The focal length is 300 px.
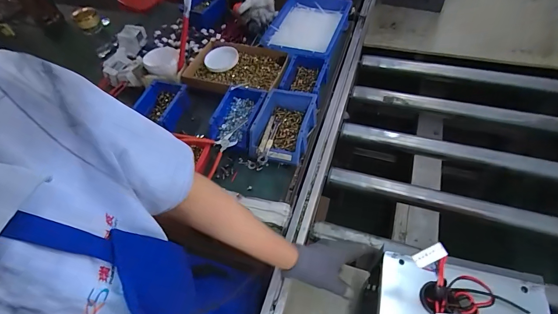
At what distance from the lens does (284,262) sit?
462 mm

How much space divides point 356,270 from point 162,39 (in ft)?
3.075

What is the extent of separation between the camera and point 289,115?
30.72 inches

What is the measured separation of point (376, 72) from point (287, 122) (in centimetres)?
40.1

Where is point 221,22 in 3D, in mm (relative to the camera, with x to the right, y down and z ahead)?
(-202, -470, 1068)

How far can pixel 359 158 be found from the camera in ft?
4.892

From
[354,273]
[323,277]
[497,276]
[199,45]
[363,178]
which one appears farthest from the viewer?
[199,45]

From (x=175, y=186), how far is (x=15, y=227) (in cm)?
18.4

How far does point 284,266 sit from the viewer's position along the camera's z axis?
0.468 meters

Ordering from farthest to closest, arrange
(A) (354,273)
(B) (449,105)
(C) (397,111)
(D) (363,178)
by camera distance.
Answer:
(C) (397,111) → (B) (449,105) → (D) (363,178) → (A) (354,273)

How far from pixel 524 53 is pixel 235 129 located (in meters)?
0.839

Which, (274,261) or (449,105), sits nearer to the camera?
(274,261)

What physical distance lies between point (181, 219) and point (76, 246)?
224 millimetres

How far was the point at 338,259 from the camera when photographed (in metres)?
0.496

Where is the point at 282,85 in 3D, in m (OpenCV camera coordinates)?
(0.009, -0.181, 0.766)

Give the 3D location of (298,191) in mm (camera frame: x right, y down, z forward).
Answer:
(46, 79, 709)

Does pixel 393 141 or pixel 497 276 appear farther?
pixel 393 141

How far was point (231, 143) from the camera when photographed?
71.6 centimetres

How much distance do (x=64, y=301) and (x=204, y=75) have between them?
761 millimetres

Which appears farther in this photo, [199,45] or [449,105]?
[199,45]

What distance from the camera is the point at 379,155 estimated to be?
4.745 ft

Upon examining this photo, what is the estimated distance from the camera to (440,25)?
0.991 meters

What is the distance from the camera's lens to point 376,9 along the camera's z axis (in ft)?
3.566
